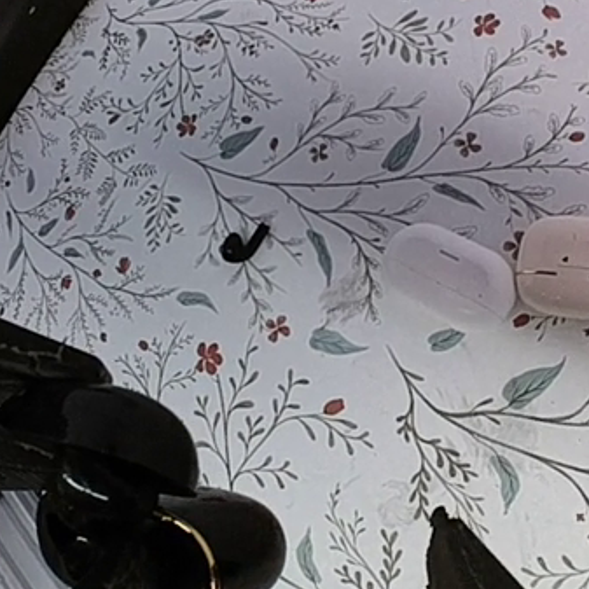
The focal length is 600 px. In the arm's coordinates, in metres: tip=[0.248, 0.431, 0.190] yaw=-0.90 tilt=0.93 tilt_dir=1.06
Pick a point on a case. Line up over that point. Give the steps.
Case: at (221, 547)
Spot straight below the gripper: (478, 498)
Gap right in the picture ~ -0.007 m
Gap up in the picture ~ 0.002 m
Picture right, in the arm's axes = (cos(yaw), sin(yaw)) = (cos(-0.90), sin(-0.90)) = (0.622, -0.783)
Picture up, in the arm's axes = (-sin(yaw), cos(yaw)) = (0.783, 0.622)
Move = gap right * picture right + gap up * picture up = -0.007 * (0.622, -0.783) + 0.002 * (0.783, 0.622) = (-0.003, 0.007) m
New position = tip + move = (0.248, 0.431) + (-0.003, 0.007) = (0.245, 0.438) m
Distance to move = sqrt((-0.003)**2 + 0.007**2) = 0.008 m
Already lined up (within 0.02 m)? 0.008 < 0.02, so yes
